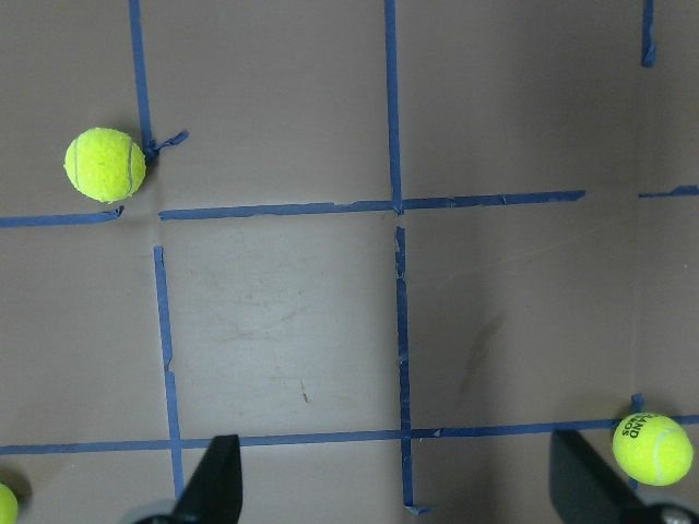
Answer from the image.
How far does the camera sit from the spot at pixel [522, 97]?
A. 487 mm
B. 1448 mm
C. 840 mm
A. 487 mm
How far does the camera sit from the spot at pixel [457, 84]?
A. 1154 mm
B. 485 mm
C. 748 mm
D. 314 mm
B. 485 mm
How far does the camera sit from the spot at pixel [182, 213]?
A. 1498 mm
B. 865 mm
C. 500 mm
C. 500 mm
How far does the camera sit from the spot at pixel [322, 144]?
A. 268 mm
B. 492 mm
B. 492 mm
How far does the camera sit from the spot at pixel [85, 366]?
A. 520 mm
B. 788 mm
A. 520 mm
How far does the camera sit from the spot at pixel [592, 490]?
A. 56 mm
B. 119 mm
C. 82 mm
B. 119 mm
